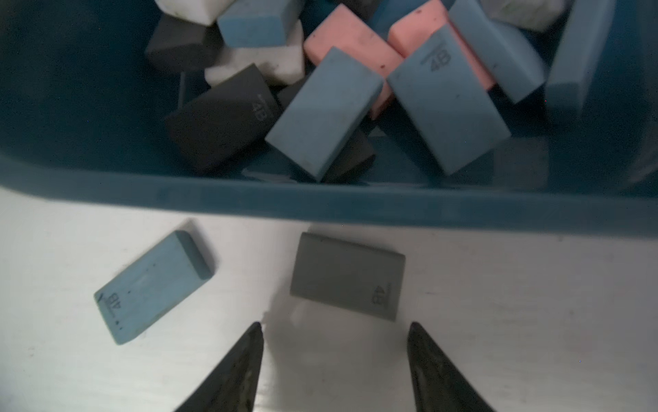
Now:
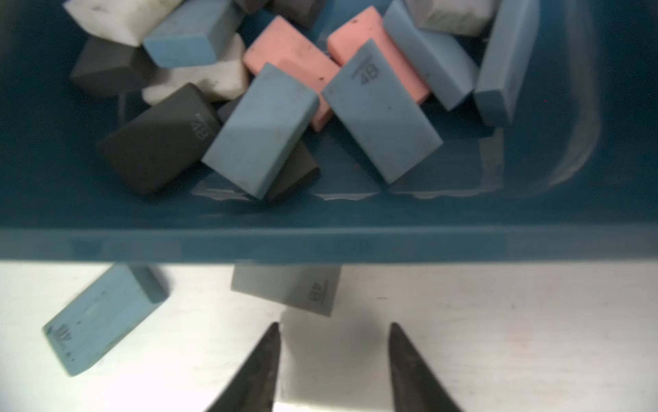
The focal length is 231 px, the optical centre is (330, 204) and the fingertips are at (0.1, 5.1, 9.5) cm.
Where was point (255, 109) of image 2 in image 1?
[319, 92]
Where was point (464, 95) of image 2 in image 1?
[535, 88]
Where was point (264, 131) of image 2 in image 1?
[328, 113]
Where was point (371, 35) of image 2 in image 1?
[440, 23]
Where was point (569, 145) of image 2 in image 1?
[642, 145]
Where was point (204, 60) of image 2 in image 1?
[273, 42]
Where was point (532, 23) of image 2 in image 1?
[609, 18]
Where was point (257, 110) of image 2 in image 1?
[321, 92]
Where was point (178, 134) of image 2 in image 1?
[239, 113]
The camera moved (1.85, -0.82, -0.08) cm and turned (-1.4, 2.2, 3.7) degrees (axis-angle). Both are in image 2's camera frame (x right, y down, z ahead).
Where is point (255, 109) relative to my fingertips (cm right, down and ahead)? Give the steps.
Same point in image 1: (319, 92)
Lens distortion: small
With the camera's turn undone = (319, 92) rotated by (1.4, -2.2, -3.7) degrees = (302, 86)
Disparity in x = 302 - 255 = 47 px
Pixels from centre = 302 - 330 = -28 px
Depth = (focal length × move right - pixels from centre × move ahead) / disparity = (231 × 1.85 - (-28) × (-0.08)) / 47 = (427.35 - 2.24) / 47 = 425.11 / 47 = 9.0 cm
Right of the camera ≈ -3.0 cm
Down from the camera ≈ -3.5 cm
From the fingertips = (right, down, depth) - fingertips = (-3.0, -3.5, 9.0) - (0.1, 5.1, 9.5) = (-3.1, -8.6, -0.5) cm
Would closing now pinch that exact spot? no
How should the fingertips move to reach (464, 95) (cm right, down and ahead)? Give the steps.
Same point in image 1: (535, 88)
Lens distortion: small
With the camera's turn undone = (535, 88) rotated by (1.4, -2.2, -3.7) degrees = (514, 72)
Disparity in x = 514 - 464 = 50 px
Pixels from centre = 514 - 330 = 184 px
Depth = (focal length × move right - pixels from centre × move ahead) / disparity = (231 × 1.85 - 184 × (-0.08)) / 50 = (427.35 - (-14.72)) / 50 = 442.07 / 50 = 8.8 cm
Right of the camera ≈ 5.1 cm
Down from the camera ≈ -3.9 cm
From the fingertips = (right, down, depth) - fingertips = (5.1, -3.9, 8.8) - (0.1, 5.1, 9.5) = (5.0, -9.0, -0.7) cm
Would closing now pinch that exact spot? no
